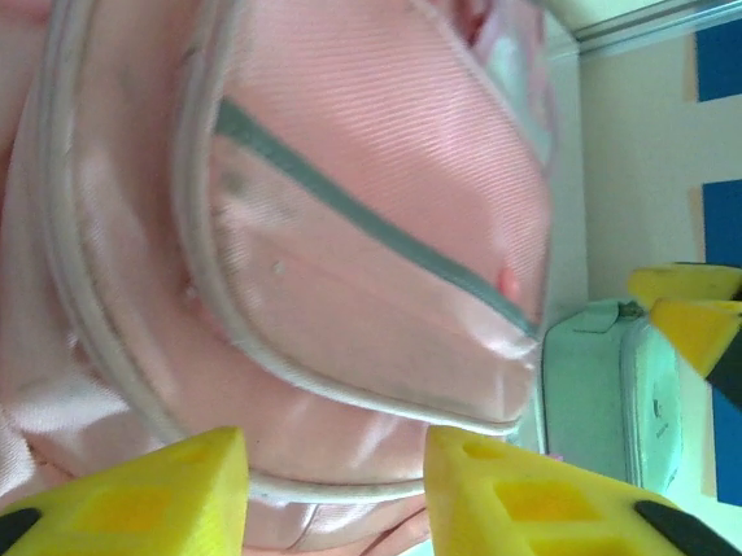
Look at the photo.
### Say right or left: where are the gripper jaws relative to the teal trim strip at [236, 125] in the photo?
right

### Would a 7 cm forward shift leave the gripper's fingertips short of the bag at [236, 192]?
No

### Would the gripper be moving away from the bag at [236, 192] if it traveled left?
No

